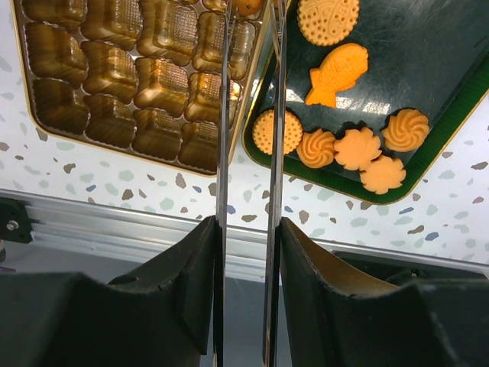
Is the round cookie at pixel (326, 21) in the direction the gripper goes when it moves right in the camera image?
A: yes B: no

A

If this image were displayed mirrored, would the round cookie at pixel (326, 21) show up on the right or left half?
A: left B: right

A

